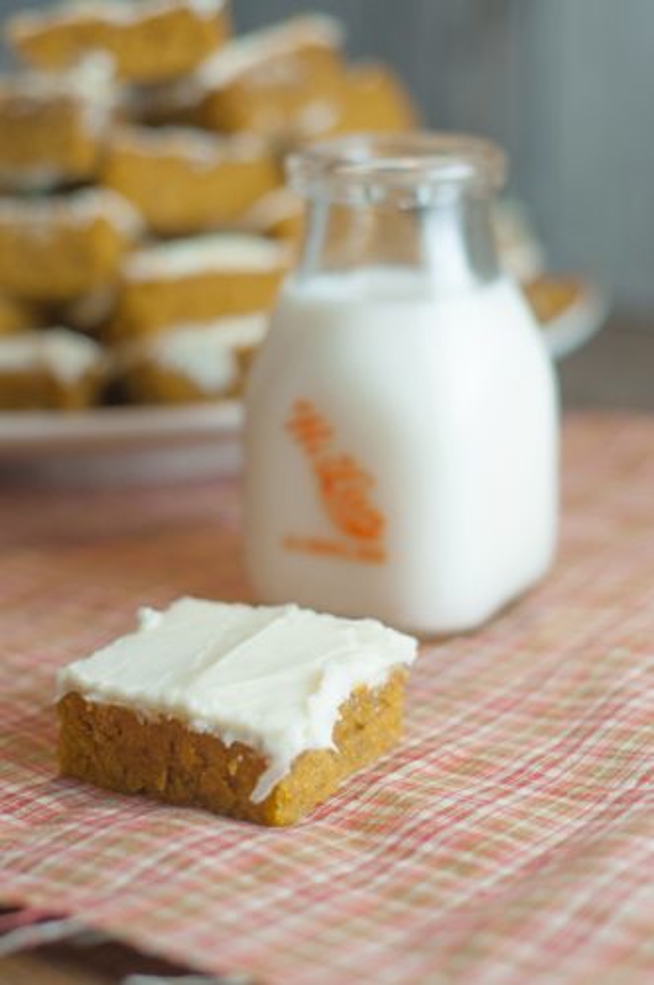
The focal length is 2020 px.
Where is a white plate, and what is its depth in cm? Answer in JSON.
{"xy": [578, 320], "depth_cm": 67.2}
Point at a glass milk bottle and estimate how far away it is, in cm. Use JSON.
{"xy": [400, 398], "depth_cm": 46.5}
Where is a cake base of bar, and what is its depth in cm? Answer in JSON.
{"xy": [215, 761], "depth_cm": 39.5}
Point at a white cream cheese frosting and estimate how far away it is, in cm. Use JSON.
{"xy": [241, 674], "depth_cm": 40.6}
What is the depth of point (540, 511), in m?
0.50
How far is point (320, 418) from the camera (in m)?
0.47
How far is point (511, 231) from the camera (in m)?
0.76
